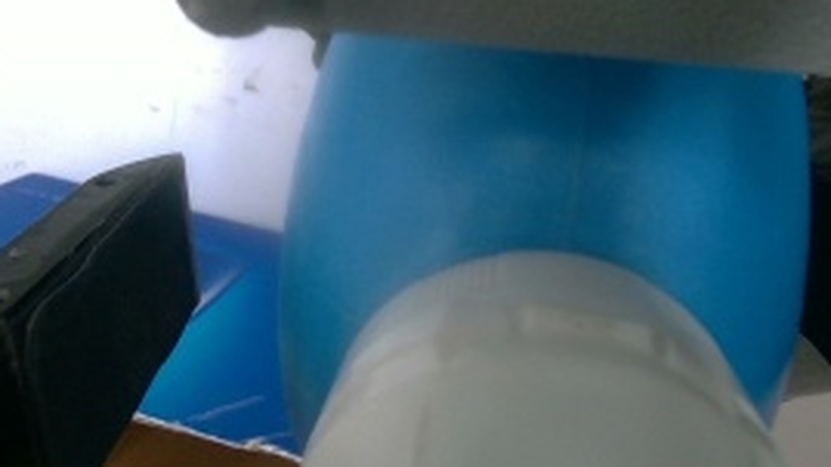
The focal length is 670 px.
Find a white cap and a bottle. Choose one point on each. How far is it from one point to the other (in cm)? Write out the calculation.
White cap: at (535, 394), depth ≈ 4.9 cm
Bottle: at (545, 239), depth ≈ 6.9 cm
Difference across the image ≈ 1.0 cm
Depth difference = 6.9 - 4.9 = 2.0 cm
Distance = √(difference across the image² + depth difference²) = √(1.0² + 2.0²) = 2.2 cm
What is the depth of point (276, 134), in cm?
36.9
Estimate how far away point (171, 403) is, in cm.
23.1
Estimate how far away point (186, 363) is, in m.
0.254
